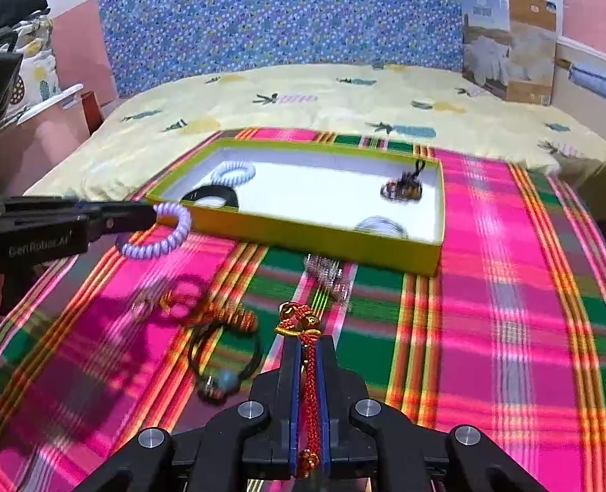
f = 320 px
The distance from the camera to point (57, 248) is 0.110 m.
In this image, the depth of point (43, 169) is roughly 0.781 m.
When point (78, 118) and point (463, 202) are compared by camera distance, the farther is point (78, 118).
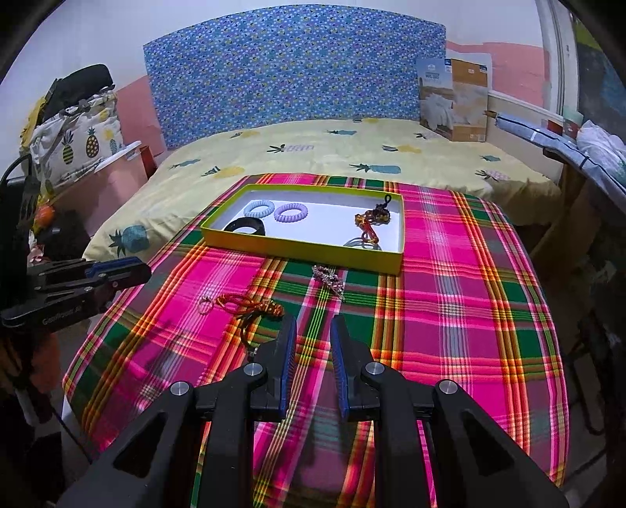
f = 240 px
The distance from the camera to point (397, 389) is 0.066 m.
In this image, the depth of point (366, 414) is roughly 0.064 m.
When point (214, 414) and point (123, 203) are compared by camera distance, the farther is point (123, 203).
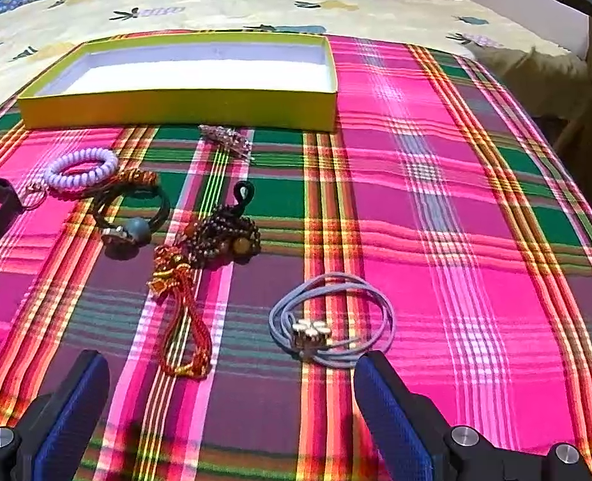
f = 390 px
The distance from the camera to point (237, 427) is 0.138 m.
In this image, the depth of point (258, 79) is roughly 0.356 m.
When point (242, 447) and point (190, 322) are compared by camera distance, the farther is point (190, 322).
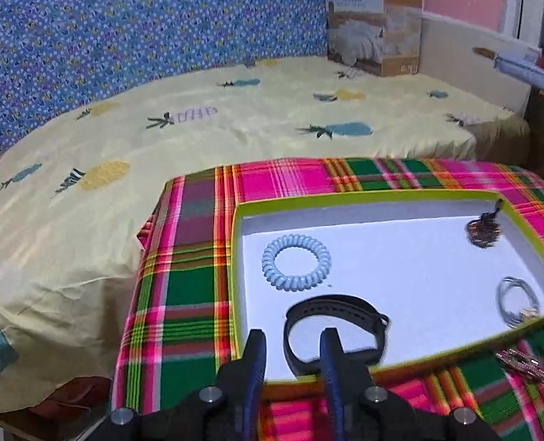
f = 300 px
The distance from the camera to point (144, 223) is 0.368 m.
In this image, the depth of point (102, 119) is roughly 0.826 m.
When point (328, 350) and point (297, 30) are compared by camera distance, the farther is point (297, 30).
